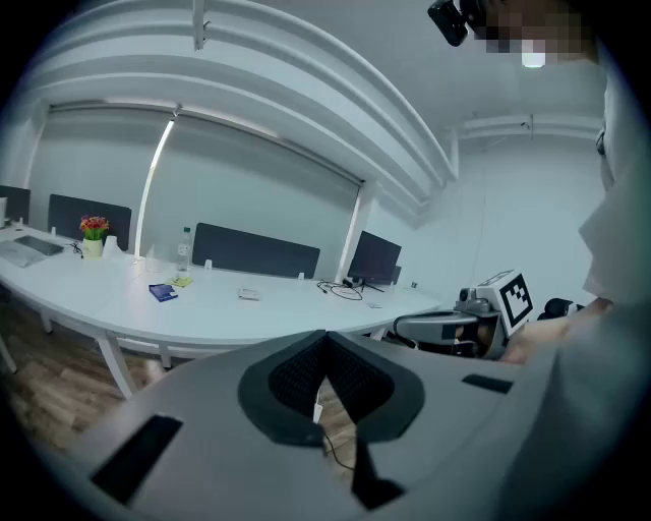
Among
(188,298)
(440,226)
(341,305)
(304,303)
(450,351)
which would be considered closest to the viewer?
(450,351)

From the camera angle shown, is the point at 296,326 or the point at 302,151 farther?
the point at 302,151

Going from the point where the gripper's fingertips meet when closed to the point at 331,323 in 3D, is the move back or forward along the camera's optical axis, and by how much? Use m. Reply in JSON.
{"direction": "forward", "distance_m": 0.500}

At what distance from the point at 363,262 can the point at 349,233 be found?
482mm

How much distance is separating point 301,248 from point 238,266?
16.47 inches

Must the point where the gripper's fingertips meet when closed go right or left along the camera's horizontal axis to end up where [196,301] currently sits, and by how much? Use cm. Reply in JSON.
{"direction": "left", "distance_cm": 46.6}

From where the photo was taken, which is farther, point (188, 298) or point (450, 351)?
point (188, 298)

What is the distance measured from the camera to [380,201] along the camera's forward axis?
147.4 centimetres

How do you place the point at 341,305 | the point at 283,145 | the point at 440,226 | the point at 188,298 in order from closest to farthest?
the point at 188,298 < the point at 341,305 < the point at 283,145 < the point at 440,226

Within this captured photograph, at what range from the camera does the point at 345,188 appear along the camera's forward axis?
56.99 inches

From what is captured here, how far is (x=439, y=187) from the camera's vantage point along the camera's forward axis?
1461 mm

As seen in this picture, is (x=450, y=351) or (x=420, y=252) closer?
(x=450, y=351)

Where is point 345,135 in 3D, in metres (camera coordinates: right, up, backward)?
(0.163, 1.037, -1.110)

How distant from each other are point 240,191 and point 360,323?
1.153m

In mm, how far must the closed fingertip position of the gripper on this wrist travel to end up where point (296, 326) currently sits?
466

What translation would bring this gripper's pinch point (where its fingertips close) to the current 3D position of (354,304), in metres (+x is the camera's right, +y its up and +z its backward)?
(0.159, -0.229, -0.771)

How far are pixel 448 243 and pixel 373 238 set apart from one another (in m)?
1.206

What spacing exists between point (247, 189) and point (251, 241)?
1.514 feet

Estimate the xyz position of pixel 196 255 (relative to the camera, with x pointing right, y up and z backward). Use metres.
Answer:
(-0.707, 0.007, -0.697)

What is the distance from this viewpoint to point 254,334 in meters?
0.406

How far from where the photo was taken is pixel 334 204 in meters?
1.419

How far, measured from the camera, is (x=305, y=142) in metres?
1.084

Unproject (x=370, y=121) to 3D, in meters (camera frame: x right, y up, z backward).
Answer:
(0.392, 1.196, -1.068)

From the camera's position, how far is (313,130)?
3.157ft

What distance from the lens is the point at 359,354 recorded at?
6.4 cm

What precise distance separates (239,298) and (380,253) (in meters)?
1.105

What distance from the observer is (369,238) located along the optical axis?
3.785 feet
